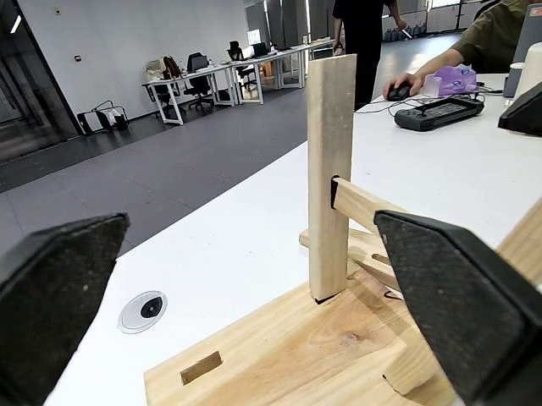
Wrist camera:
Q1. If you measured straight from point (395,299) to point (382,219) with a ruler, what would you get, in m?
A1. 0.204

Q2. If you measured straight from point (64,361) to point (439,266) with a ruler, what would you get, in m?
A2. 0.098

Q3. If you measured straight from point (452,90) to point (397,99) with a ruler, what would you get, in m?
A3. 0.165

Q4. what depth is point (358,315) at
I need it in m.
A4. 0.247

